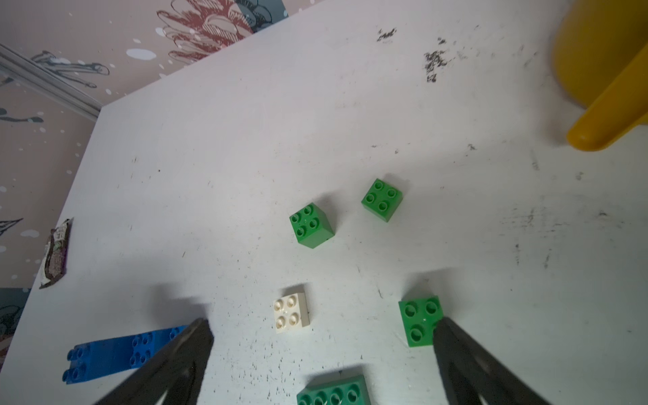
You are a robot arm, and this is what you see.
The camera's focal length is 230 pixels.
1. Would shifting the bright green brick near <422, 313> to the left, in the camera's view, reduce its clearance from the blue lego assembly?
Yes
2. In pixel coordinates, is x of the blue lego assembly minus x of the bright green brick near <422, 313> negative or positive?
Negative
